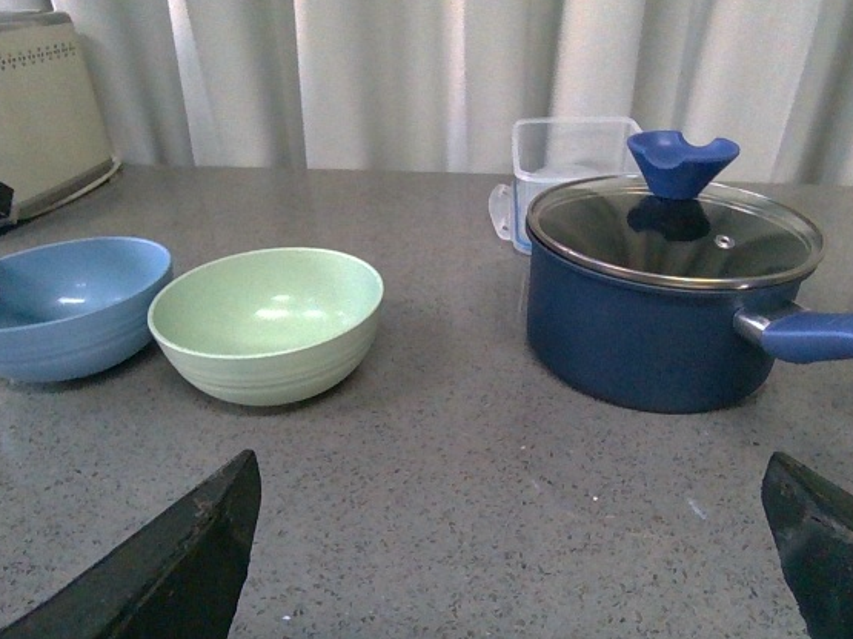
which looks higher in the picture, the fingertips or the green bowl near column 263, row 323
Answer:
The green bowl near column 263, row 323
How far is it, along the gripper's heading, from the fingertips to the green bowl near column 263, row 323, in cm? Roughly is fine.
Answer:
Around 29 cm
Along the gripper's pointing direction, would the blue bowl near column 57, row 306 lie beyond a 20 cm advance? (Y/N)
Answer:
Y
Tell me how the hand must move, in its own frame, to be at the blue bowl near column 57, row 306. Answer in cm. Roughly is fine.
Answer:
Left: 29 cm, down: 13 cm and forward: 31 cm
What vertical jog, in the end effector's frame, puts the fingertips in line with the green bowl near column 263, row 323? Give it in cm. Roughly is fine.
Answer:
Down: 14 cm
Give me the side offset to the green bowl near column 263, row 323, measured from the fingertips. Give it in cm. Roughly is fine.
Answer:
Left: 14 cm
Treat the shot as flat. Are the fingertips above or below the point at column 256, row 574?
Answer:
Above
